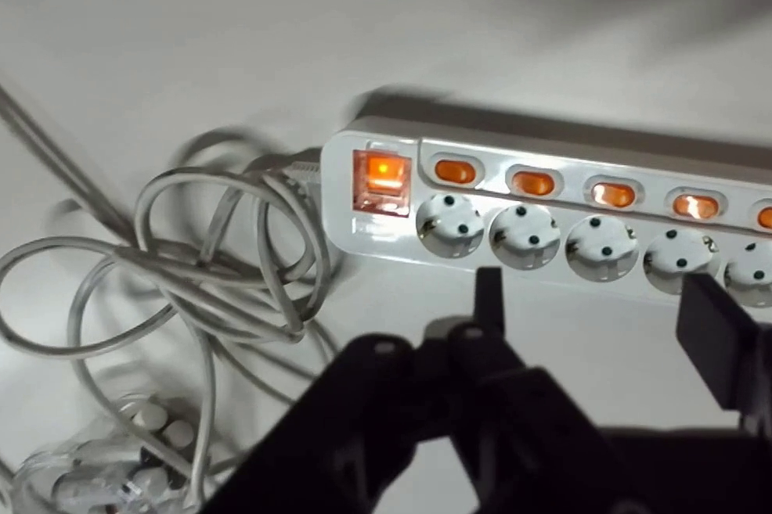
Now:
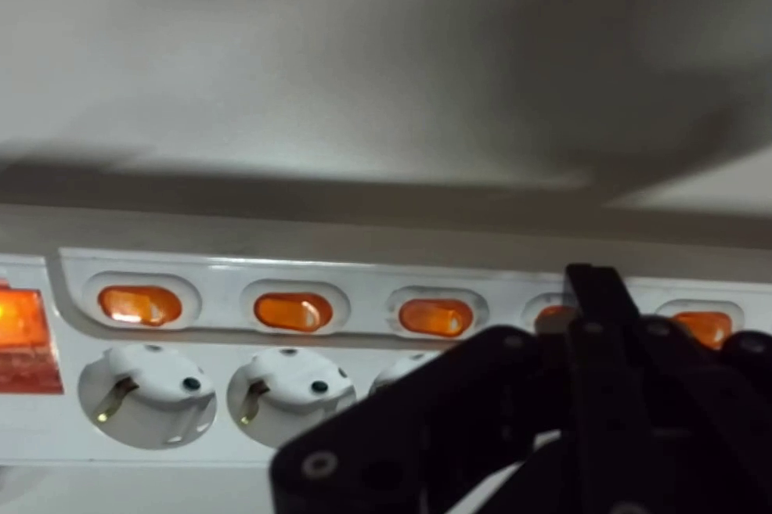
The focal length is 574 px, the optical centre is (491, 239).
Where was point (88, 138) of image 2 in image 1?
[429, 83]
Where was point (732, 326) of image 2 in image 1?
out of view
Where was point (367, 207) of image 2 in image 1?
[574, 133]
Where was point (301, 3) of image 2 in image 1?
[555, 10]
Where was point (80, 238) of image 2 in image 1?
[433, 133]
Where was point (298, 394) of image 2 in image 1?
[520, 243]
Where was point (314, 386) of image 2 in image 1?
[531, 239]
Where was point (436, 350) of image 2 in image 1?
[610, 215]
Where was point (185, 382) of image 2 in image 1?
[460, 227]
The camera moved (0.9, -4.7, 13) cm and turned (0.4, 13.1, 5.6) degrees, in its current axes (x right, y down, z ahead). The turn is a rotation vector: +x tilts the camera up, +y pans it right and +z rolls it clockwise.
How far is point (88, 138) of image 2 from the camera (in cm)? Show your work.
Same point in image 1: (429, 83)
Lens distortion: small
With the camera's turn undone = (429, 83) rotated by (-0.4, -13.1, -5.6) degrees = (275, 92)
Disparity in x = 275 - 88 = 187 px
Pixels from centre = 275 - 491 = -216 px
Depth = (focal length · move right - pixels from centre · move ahead) / disparity = (574 · 0.9 - (-216) · 13) / 187 = (516.6 - (-2808)) / 187 = 3324.6 / 187 = 17.8 cm
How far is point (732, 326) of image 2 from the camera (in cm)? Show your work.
Same point in image 1: out of view, so can't triangulate
Depth by eye ≈ 18.7 cm
